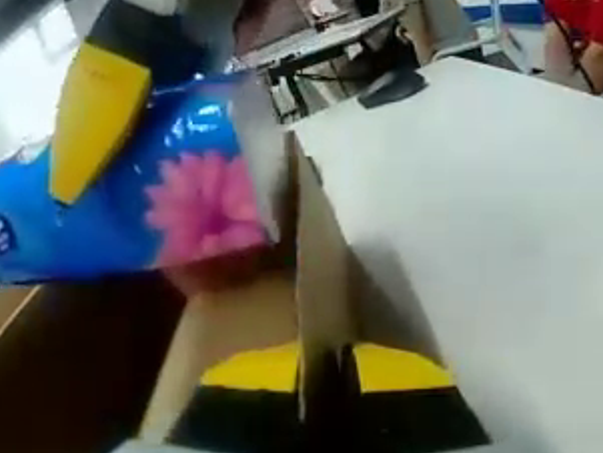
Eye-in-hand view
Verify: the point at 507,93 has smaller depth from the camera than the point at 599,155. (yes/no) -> no
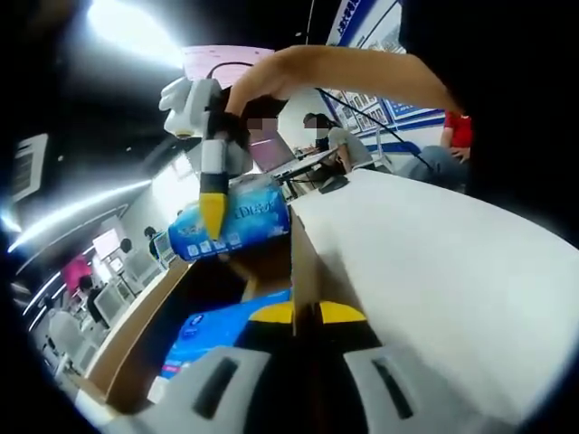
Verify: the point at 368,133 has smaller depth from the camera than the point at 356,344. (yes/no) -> no
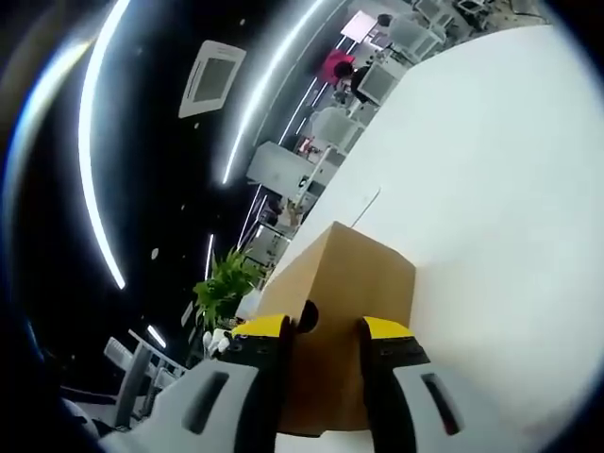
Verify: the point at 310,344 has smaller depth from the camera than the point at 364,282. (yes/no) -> yes
